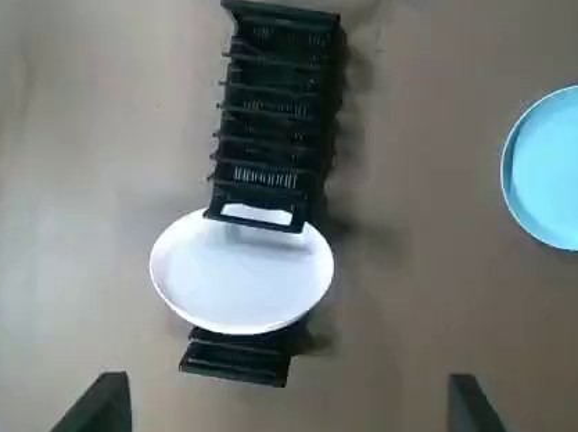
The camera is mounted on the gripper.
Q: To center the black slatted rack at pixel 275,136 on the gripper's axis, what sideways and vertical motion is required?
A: 1.7 inches left, 2.5 inches up
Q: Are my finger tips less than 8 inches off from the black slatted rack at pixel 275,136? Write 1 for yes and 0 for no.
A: 0
